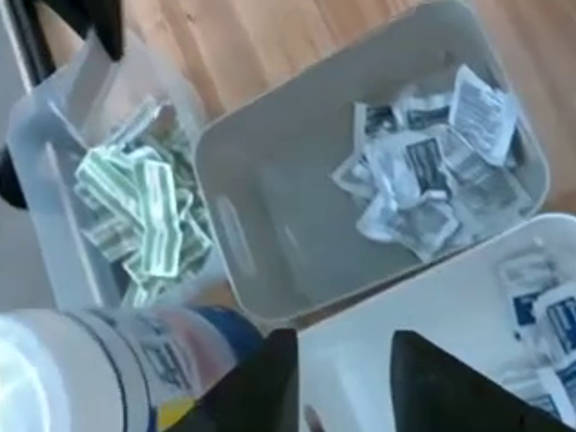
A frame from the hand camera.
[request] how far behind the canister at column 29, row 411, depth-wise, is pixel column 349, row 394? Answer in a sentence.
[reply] Taking the canister at column 29, row 411 as the reference, pixel column 349, row 394 is farther away by 147 mm.
